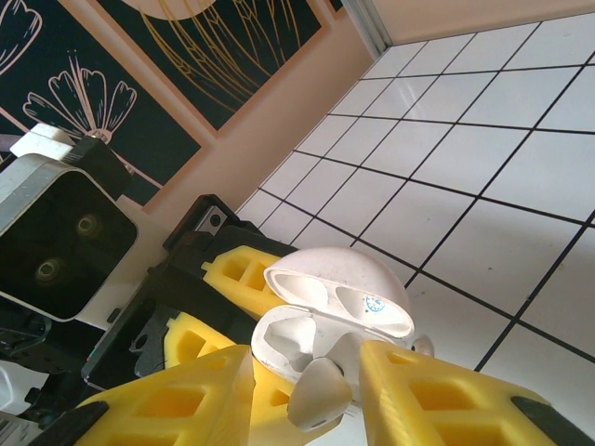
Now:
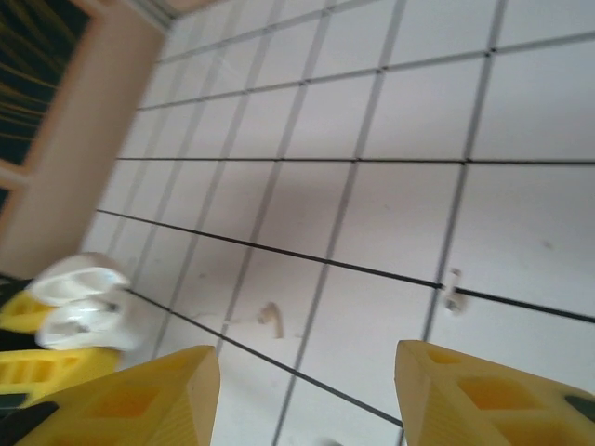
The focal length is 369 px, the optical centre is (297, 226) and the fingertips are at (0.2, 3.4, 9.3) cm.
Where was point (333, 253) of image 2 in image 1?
[523, 311]
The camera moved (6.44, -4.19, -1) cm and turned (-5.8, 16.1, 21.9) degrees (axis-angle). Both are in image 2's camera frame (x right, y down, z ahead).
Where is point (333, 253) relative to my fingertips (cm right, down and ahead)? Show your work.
Same point in image 1: (523, 311)
Lens distortion: small
With the camera's turn undone = (523, 311) rotated by (5.8, -16.1, -21.9) degrees = (406, 205)
Disparity in x = 406 - 333 = 73 px
Pixels from centre = 406 - 297 = 109 px
Depth = (focal length * move right - pixels from centre * move ahead) / disparity = (369 * 6.44 - 109 * (-1)) / 73 = (2376.36 - (-109)) / 73 = 2485.36 / 73 = 34.0 cm
Right of the camera = (x - centre x) * depth / focal length = (333 - 297) * 34.0 / 369 = 3.3 cm
Down from the camera = (y - centre y) * depth / focal length = (253 - 226) * 34.0 / 369 = 2.5 cm
Offset = (right, down, depth) - fingertips = (3.3, 2.5, 34.0) - (0.2, 3.4, 9.3) = (3.1, -0.9, 24.7) cm
Between the fingers? no
